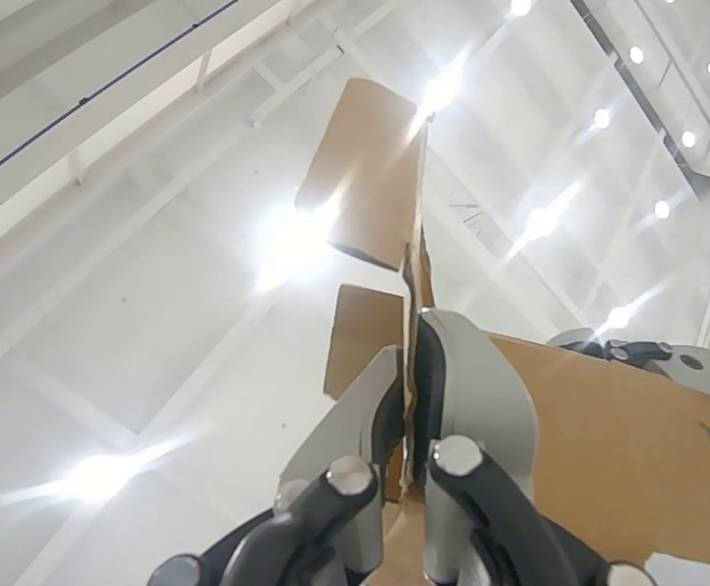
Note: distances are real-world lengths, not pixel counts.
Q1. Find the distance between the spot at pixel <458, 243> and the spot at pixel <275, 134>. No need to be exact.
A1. 195 centimetres

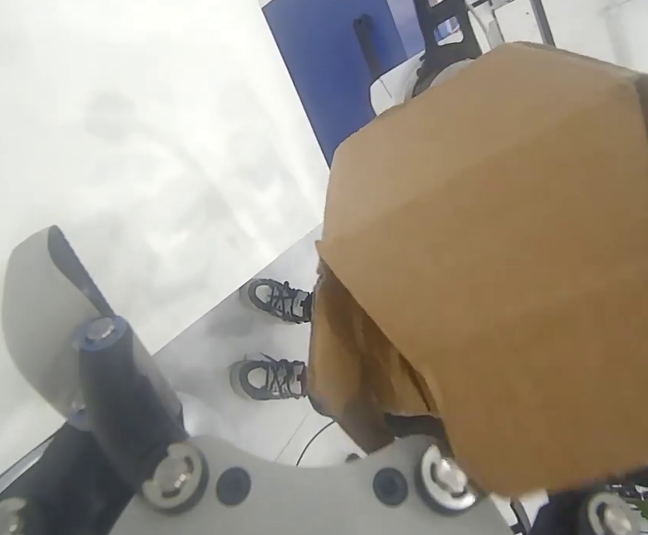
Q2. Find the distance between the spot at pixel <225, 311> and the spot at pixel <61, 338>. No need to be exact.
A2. 123 centimetres

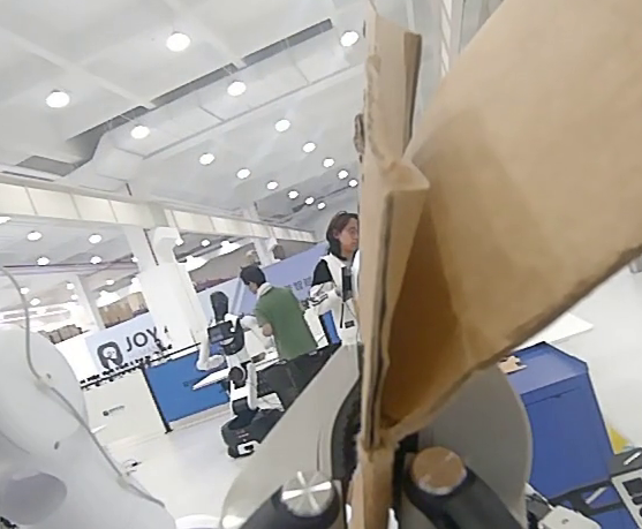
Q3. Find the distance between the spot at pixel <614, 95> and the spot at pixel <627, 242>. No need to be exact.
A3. 2 centimetres

